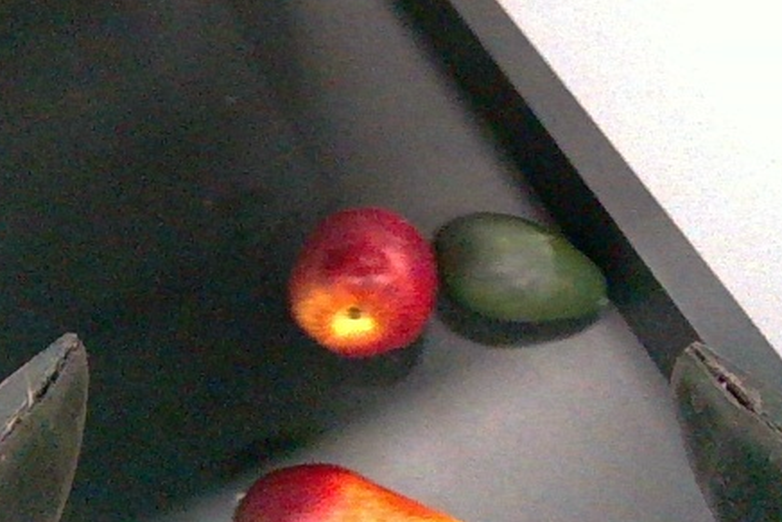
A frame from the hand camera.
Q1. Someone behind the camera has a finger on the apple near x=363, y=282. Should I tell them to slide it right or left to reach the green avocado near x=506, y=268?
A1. right

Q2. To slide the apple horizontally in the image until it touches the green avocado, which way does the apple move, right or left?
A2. right

